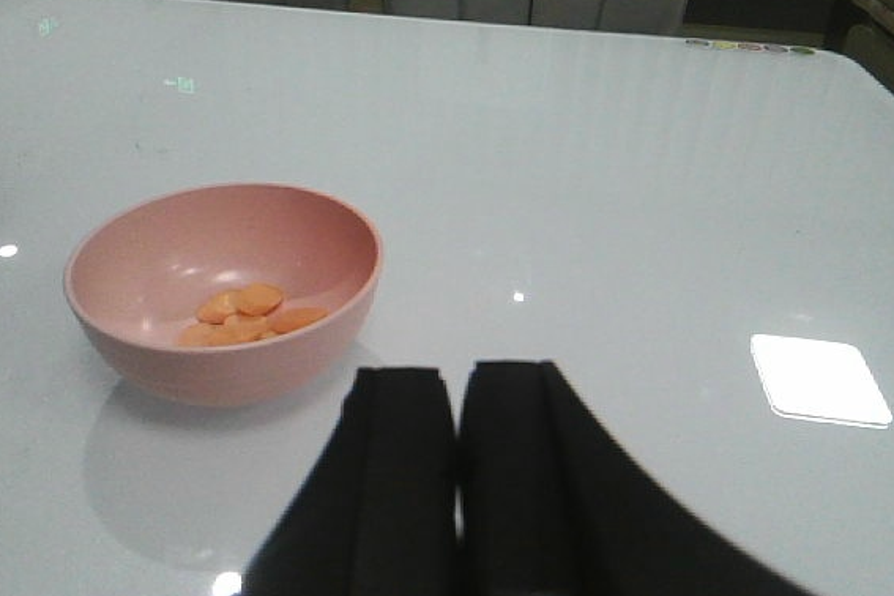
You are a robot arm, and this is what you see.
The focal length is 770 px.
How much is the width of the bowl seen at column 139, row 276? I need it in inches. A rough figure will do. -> 5 inches
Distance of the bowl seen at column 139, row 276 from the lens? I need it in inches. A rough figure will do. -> 15 inches
